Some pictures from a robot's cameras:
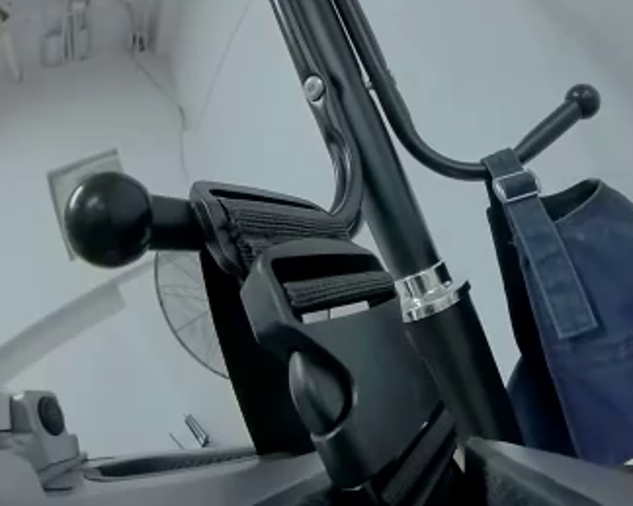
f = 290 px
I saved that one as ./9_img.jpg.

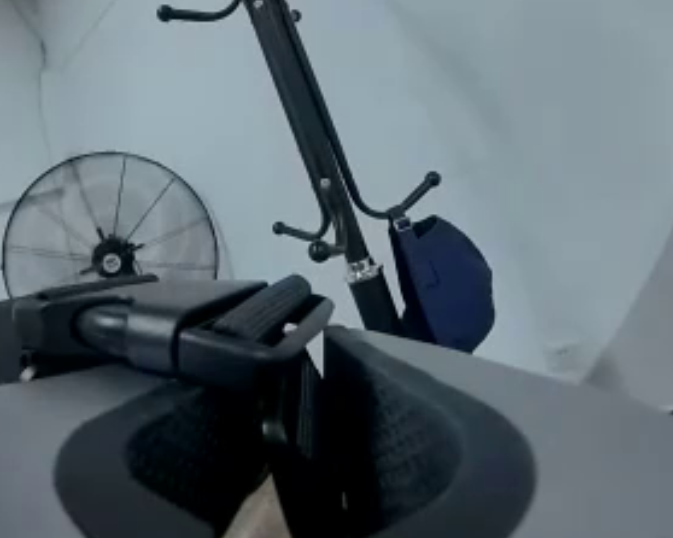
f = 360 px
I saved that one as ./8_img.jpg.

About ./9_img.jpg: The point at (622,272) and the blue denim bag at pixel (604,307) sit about 22 millimetres from each other.
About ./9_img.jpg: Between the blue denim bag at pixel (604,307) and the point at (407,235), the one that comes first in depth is the blue denim bag at pixel (604,307).
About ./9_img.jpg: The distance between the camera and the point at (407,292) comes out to 168 millimetres.
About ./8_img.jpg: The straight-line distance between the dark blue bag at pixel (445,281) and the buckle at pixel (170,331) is 468 millimetres.
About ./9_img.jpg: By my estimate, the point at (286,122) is 1227 millimetres from the camera.
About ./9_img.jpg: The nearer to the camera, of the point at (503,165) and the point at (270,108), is the point at (503,165).
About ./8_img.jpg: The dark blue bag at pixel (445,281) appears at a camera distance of 514 millimetres.
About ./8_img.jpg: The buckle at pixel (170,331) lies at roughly 86 millimetres from the camera.
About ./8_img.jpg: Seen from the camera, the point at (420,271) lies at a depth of 504 millimetres.
